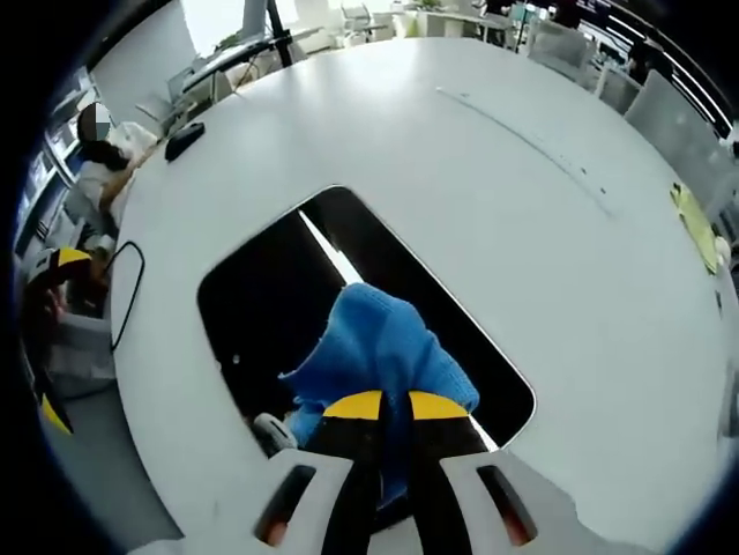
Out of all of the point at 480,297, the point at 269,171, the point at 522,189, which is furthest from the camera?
the point at 269,171

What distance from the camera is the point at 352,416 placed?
0.08m

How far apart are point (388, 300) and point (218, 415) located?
151 millimetres

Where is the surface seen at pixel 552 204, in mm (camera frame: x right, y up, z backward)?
(156, 72, -179)

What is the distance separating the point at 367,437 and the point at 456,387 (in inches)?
2.35

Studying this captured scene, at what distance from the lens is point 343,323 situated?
4.66 inches

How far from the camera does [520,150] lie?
0.21 meters

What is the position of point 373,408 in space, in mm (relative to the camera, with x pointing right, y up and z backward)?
(-4, -50, -87)

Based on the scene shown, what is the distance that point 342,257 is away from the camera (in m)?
0.16

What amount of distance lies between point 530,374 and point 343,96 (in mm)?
398

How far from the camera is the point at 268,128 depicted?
0.26 metres

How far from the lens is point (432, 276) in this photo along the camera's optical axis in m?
0.15

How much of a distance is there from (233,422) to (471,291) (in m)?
0.19

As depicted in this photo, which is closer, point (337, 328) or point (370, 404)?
point (370, 404)

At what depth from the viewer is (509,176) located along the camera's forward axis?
7.62 inches

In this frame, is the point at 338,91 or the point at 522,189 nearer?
the point at 522,189

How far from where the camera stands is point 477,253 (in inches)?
6.41

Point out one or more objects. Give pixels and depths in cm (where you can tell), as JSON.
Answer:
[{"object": "blue cleaning cloth", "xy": [374, 353], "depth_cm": 11.2}, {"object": "dark mirror", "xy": [266, 300]}, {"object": "white table", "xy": [521, 232], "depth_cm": 16.8}]
